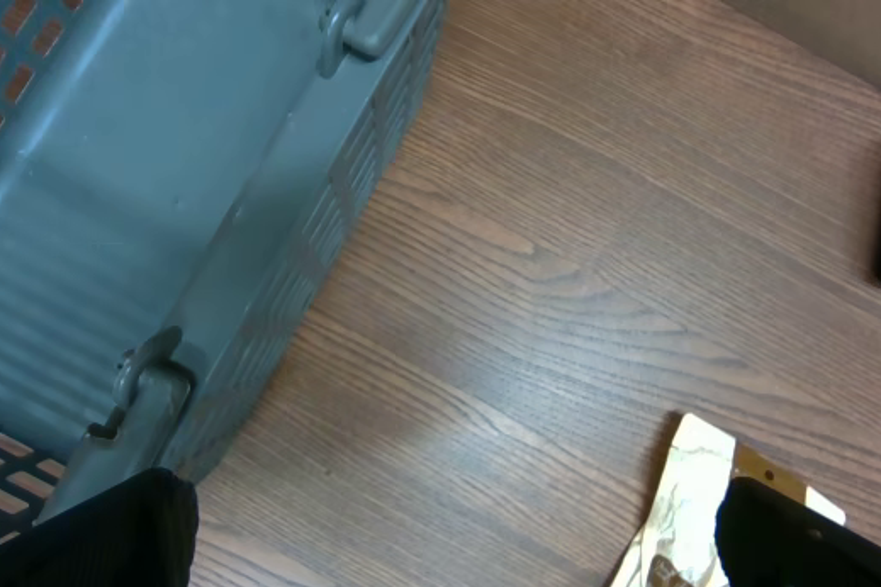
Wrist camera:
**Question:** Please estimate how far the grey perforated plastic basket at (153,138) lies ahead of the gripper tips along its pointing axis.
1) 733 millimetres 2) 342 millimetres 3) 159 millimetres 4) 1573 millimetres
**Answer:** 2) 342 millimetres

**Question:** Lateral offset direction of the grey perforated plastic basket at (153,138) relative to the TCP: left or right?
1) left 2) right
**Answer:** 1) left

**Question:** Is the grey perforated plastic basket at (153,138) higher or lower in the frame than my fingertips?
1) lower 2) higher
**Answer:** 2) higher

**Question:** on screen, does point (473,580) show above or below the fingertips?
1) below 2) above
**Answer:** 1) below

